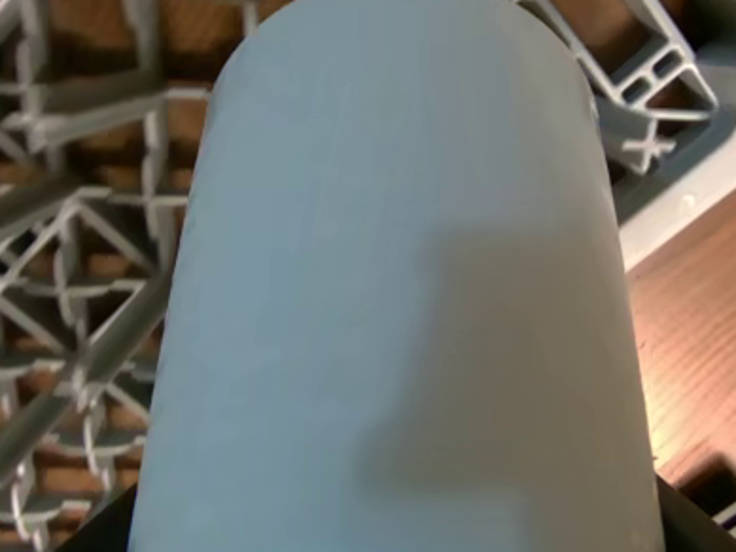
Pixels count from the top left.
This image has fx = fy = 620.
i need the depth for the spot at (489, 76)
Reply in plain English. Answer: The camera sees the spot at (489, 76) at a depth of 8.2 cm.
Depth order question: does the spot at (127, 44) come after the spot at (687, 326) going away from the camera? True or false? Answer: false
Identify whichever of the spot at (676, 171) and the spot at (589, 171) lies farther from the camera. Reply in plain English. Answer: Comparing the spot at (676, 171) with the spot at (589, 171), the object at greater depth is the spot at (676, 171).
